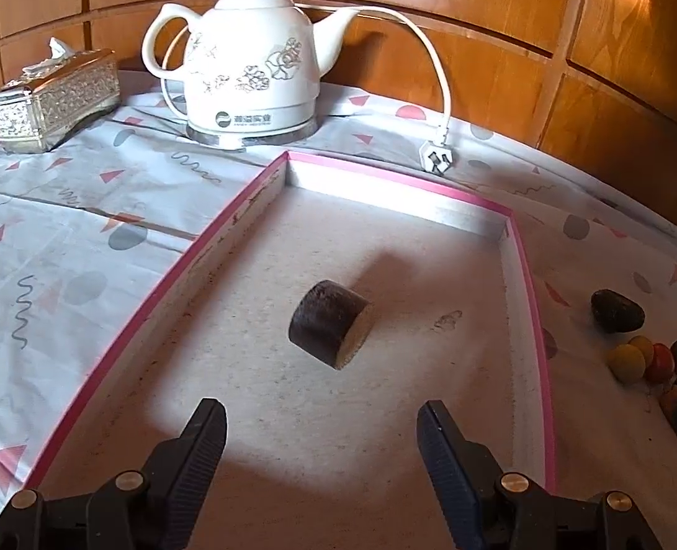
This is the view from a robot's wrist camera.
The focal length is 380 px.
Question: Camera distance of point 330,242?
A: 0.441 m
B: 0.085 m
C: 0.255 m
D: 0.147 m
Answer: C

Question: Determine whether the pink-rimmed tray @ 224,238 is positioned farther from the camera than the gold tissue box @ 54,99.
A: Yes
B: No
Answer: B

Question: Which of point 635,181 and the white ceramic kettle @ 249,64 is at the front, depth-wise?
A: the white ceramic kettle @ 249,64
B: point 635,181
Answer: A

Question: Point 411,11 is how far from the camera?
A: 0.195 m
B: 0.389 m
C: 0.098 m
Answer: B

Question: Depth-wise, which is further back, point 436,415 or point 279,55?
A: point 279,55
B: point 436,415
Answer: A

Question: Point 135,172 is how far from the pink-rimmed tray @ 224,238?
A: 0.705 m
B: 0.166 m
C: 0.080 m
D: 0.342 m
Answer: B

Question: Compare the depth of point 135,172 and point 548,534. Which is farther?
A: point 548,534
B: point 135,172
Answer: B

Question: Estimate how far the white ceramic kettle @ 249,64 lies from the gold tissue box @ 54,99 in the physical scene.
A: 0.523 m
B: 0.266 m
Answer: B

